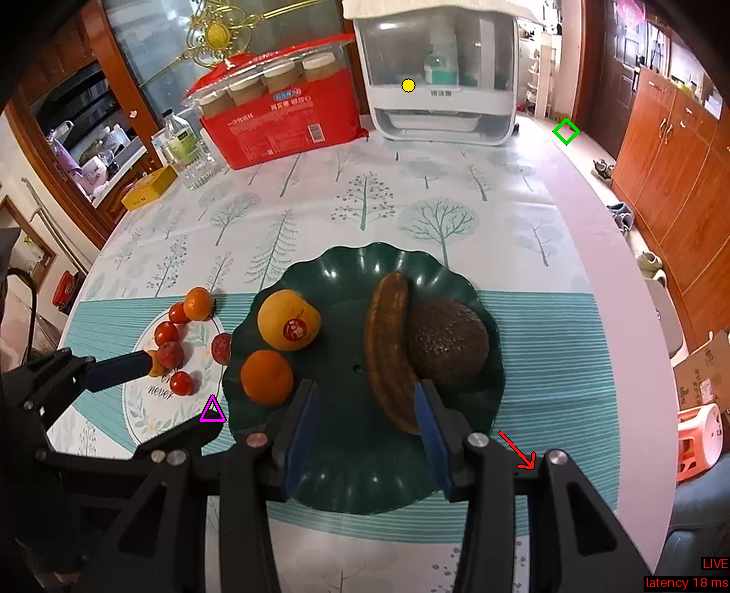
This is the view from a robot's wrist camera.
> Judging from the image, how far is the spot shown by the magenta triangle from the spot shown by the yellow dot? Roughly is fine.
Around 51cm
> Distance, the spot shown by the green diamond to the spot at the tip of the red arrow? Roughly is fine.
Around 320cm
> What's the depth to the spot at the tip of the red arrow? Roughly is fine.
Around 7cm
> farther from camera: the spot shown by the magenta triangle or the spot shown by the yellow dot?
The spot shown by the yellow dot
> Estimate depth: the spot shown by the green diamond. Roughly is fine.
Around 178cm
